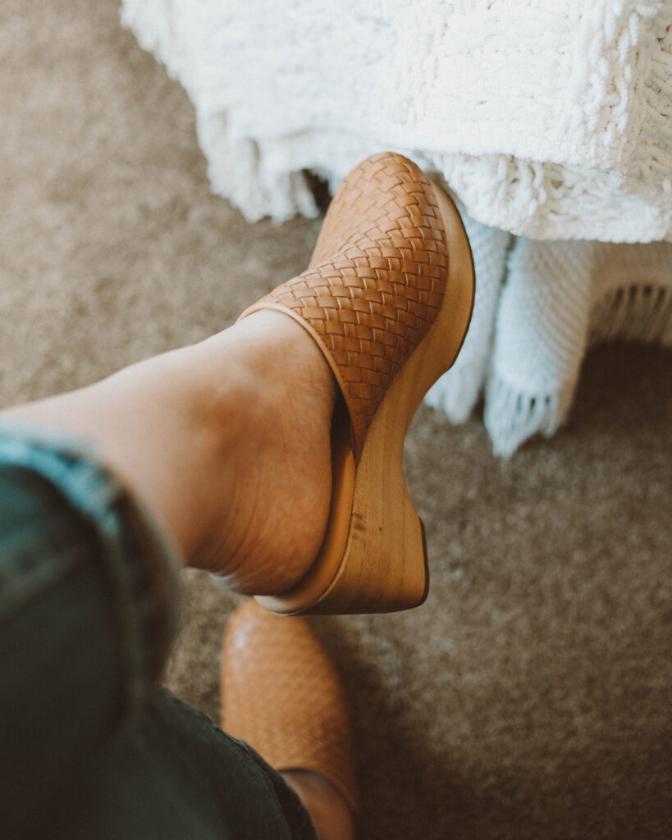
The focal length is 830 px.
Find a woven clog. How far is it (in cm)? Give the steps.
Position in the image: (379, 374)
Opposite edges: (355, 609), (395, 155)
Size in pixels = √((395 − 355)² + (609 − 155)²) = 456 px
True size ≈ 22.6 cm
Distance from the camera = focal length × true size / size in pixels = 830 × 22.6 / 456 = 41.1 cm
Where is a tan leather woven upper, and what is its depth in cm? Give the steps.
Position in the image: (372, 280)
Opposite edges: (354, 454), (397, 154)
Size in pixels = √((397 − 354)² + (454 − 154)²) = 303 px
True size ≈ 15.2 cm
Distance from the camera = focal length × true size / size in pixels = 830 × 15.2 / 303 = 41.6 cm
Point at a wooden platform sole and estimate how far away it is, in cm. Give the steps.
Position in the image: (378, 484)
Opposite edges: (341, 611), (455, 208)
Size in pixels = √((455 − 341)² + (611 − 208)²) = 419 px
True size ≈ 20.4 cm
Distance from the camera = focal length × true size / size in pixels = 830 × 20.4 / 419 = 40.4 cm
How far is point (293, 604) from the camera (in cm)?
37.9
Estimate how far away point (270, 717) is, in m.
0.535
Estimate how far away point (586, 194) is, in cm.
40.6
